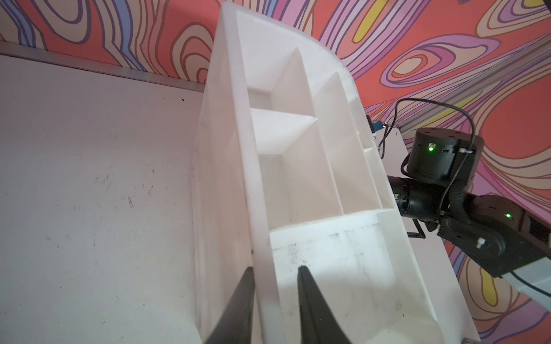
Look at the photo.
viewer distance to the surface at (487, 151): 56 centimeters
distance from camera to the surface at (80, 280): 23 centimeters
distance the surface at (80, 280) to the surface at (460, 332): 81 centimeters
